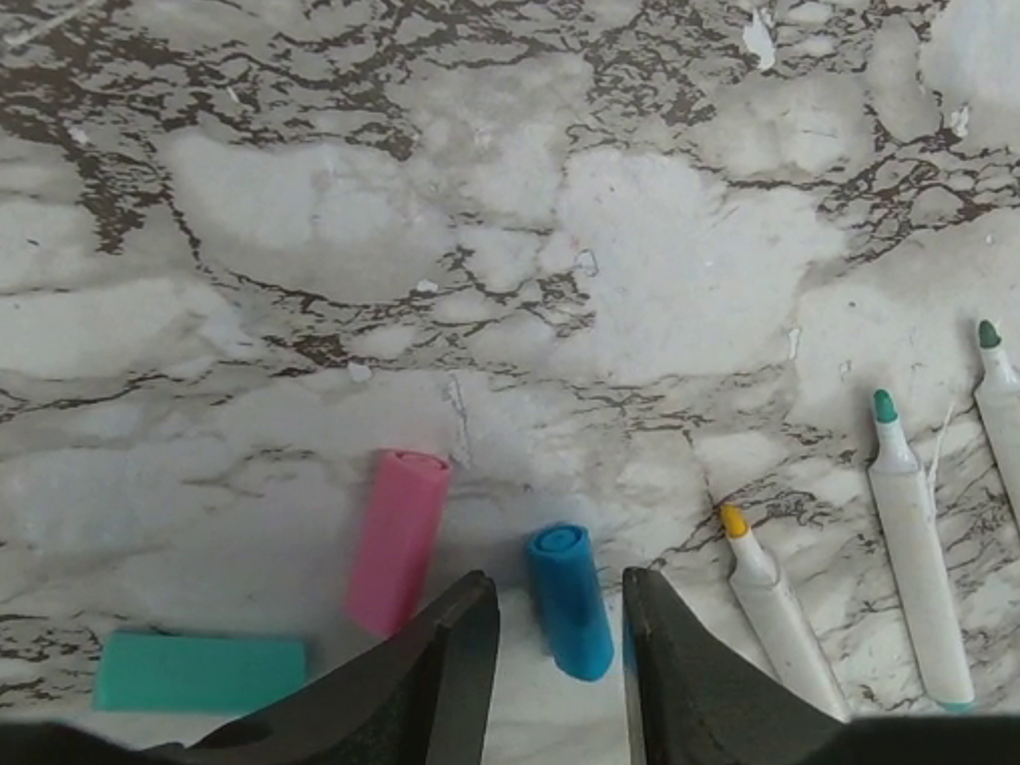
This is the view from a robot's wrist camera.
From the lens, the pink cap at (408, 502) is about five inches away.
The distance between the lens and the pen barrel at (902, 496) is seven inches.
